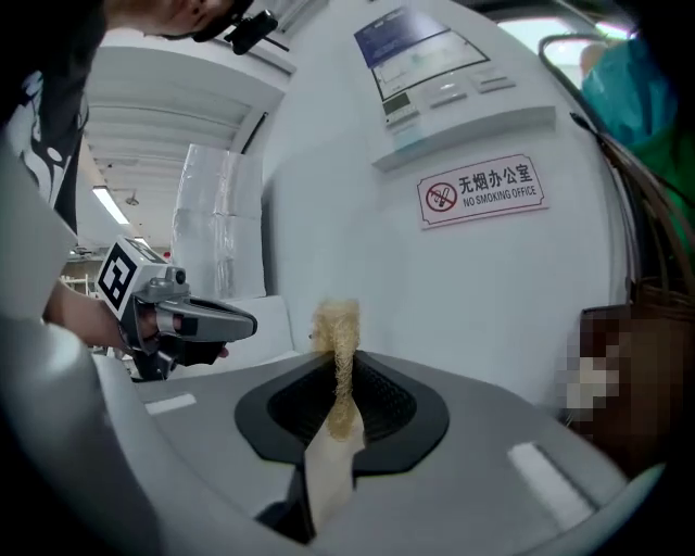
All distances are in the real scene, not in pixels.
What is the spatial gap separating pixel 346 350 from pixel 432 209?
13.07 inches

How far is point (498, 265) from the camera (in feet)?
0.77

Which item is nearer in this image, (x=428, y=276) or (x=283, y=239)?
(x=428, y=276)

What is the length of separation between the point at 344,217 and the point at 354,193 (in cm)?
7.4

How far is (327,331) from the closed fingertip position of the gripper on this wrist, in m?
0.01

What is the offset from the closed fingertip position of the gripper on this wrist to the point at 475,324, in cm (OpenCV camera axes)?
(24.9, 4.5, 15.5)

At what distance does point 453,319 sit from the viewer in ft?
0.95

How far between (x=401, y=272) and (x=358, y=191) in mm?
251

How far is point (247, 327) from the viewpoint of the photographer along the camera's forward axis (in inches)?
5.96

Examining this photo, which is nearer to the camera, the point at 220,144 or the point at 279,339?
the point at 279,339

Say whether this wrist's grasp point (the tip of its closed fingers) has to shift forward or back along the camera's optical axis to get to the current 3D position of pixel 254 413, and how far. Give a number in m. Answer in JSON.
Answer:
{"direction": "back", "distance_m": 0.069}

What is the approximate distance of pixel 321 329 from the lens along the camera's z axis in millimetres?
119

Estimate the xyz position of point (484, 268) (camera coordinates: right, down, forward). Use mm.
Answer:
(252, -8, 252)

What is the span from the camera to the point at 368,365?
8.6cm

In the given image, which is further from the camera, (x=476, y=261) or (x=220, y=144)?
(x=220, y=144)

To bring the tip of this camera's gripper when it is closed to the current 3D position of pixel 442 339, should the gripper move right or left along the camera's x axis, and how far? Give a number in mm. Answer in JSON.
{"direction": "right", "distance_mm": 203}

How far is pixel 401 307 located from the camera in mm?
363

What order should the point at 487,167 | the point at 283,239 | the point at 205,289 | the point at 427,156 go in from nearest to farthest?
the point at 487,167 → the point at 427,156 → the point at 205,289 → the point at 283,239

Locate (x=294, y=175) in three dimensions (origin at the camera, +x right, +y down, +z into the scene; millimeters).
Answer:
(-231, -421, 629)

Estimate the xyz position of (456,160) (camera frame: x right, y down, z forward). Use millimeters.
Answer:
(226, -235, 265)

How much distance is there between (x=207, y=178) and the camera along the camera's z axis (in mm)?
491

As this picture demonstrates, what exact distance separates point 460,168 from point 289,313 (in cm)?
72.9

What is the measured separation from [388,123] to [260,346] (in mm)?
797

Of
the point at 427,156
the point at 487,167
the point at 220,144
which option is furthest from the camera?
the point at 220,144

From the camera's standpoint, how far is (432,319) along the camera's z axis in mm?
317

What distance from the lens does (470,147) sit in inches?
9.48

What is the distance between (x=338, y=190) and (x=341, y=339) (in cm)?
47.9
